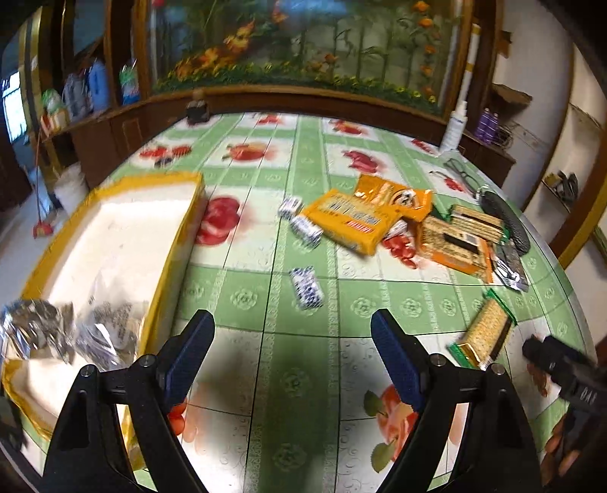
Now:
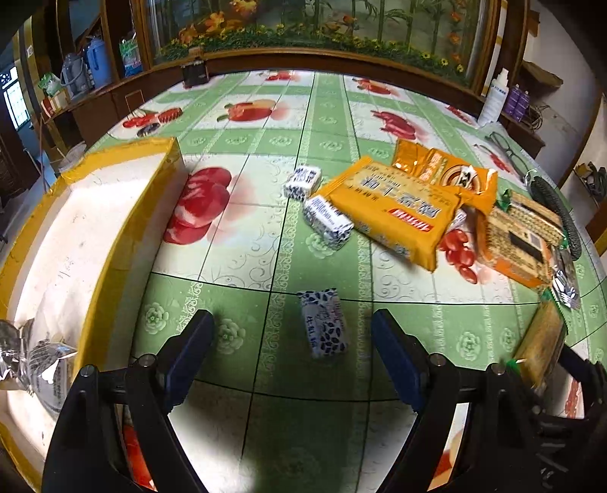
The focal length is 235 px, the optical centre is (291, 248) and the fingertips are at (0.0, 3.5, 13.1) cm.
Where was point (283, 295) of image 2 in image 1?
[280, 274]
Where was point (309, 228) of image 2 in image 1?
[294, 235]
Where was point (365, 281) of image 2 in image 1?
[332, 267]
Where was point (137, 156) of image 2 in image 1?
[170, 183]
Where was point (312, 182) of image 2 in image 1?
[296, 207]
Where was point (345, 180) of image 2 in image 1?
[317, 205]
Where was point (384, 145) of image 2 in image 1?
[350, 179]
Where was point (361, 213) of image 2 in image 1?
[327, 224]
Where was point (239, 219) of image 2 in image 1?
[248, 230]
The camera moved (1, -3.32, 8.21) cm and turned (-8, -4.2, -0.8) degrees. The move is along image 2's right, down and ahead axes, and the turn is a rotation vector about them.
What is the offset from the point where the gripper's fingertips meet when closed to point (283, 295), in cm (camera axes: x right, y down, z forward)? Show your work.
Same point in image 1: (280, 274)
Lens distortion: small
Corrected for the turn = (280, 274) rotated by (8, 4.2, 0.8) degrees = (297, 241)
Disparity in y = 241 - 295 = -54 px
Pixels from centre = 241 - 248 = -7 px
Depth = (focal length * move down - pixels from centre * move ahead) / disparity = (235 * (-3.32) - (-7) * 8.21) / (-54) = (-780.2 - (-57.47)) / (-54) = -722.73 / (-54) = 13.4 cm
Right of the camera = (x - centre x) * depth / focal length = (283 - 291) * 13.4 / 235 = -0.5 cm
Down from the camera = (y - centre y) * depth / focal length = (295 - 248) * 13.4 / 235 = 2.7 cm
From the fingertips = (right, down, depth) - fingertips = (-0.5, 2.7, 13.4) - (0.0, 3.5, 13.1) = (-0.5, -0.8, 0.3) cm
Would the fingertips close on that exact spot? maybe
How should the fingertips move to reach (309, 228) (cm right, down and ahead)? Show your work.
Same point in image 1: (294, 235)
Lens distortion: small
Corrected for the turn = (294, 235) rotated by (8, 4.2, 0.8) degrees = (312, 202)
Disparity in y = 202 - 228 = -26 px
Pixels from centre = 202 - 248 = -46 px
Depth = (focal length * move down - pixels from centre * move ahead) / disparity = (235 * (-3.32) - (-46) * 8.21) / (-26) = (-780.2 - (-377.66)) / (-26) = -402.54 / (-26) = 15.5 cm
Right of the camera = (x - centre x) * depth / focal length = (309 - 291) * 15.5 / 235 = 1.2 cm
Down from the camera = (y - centre y) * depth / focal length = (228 - 248) * 15.5 / 235 = -1.3 cm
From the fingertips = (right, down, depth) - fingertips = (1.2, -1.3, 15.5) - (0.0, 3.5, 13.1) = (1.2, -4.8, 2.4) cm
Would the fingertips close on that exact spot? no
